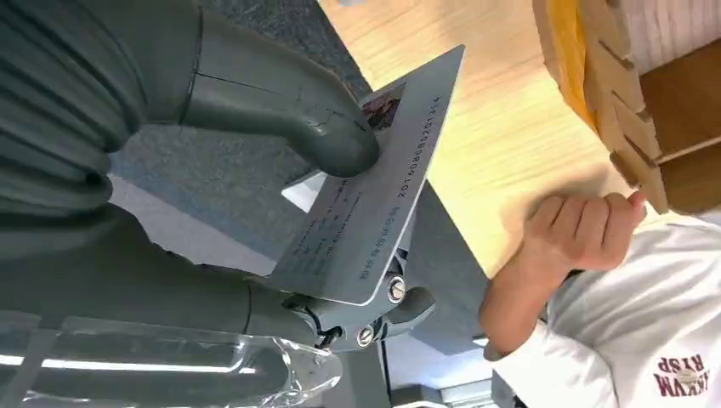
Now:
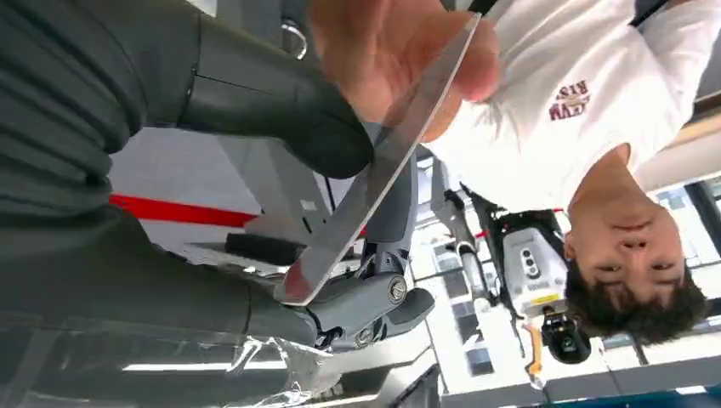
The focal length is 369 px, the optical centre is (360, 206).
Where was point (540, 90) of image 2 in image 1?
[646, 364]
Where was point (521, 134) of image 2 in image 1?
out of view
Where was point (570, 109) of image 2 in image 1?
[685, 387]
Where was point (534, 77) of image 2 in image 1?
[637, 349]
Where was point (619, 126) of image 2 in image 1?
out of view
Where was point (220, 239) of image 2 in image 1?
out of view
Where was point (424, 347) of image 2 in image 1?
out of view
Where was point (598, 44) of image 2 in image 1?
[704, 320]
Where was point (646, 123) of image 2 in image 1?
out of view
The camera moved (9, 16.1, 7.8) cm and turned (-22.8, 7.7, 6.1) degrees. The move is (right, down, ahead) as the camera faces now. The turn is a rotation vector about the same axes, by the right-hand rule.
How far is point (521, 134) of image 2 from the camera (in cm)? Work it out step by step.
Match in image 1: out of view, so can't triangulate
Estimated depth ~ 67.9 cm
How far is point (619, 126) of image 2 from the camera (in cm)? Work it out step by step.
Match in image 1: out of view, so can't triangulate
Estimated depth ~ 69.6 cm
